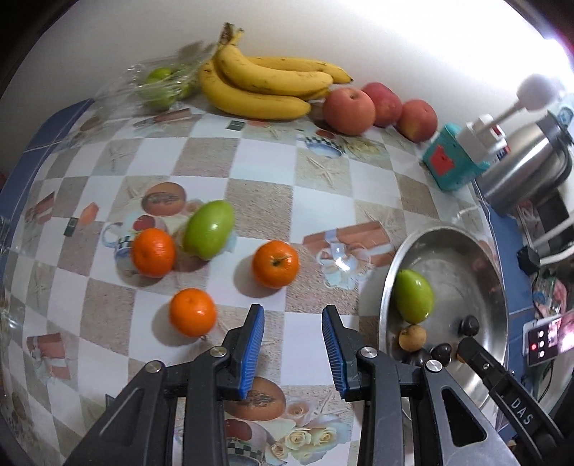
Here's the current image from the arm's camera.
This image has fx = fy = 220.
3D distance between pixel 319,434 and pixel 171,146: 338 mm
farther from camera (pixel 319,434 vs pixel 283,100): pixel 283,100
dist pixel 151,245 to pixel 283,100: 231 mm
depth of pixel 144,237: 144 mm
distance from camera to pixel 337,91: 231 mm
